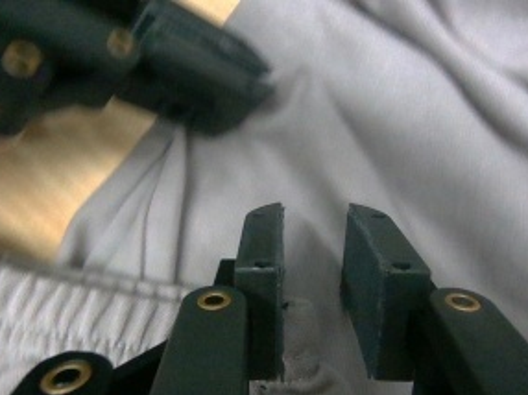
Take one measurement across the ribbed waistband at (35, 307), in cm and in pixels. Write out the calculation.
Real size ≈ 2.2 cm
Edges: (25, 356), (44, 266)
Apparent size = √((44 − 25)² + (356 − 266)²) = 92 px
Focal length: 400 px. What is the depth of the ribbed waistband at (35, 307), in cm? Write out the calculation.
Depth = focal length × real size / apparent size = 400 × 2.2 / 92 = 9.6 cm
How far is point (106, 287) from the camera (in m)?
0.100
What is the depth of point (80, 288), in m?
0.100
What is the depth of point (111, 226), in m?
0.119
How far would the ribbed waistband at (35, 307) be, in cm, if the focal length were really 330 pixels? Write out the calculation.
Depth = focal length × real size / apparent size = 330 × 2.2 / 92 = 7.9 cm
